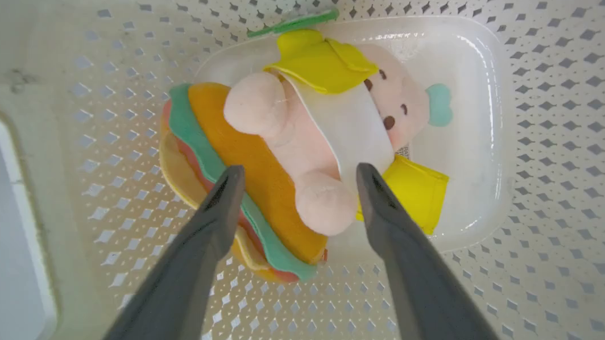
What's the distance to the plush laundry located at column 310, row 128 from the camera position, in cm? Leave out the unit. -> 15.4
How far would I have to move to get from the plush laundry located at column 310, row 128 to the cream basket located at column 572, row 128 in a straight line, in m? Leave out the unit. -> 0.161
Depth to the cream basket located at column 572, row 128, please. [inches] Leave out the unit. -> 6.3
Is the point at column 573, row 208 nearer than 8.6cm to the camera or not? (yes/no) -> No
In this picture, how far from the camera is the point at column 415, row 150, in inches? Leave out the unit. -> 8.7
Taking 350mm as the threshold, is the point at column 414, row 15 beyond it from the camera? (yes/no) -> No
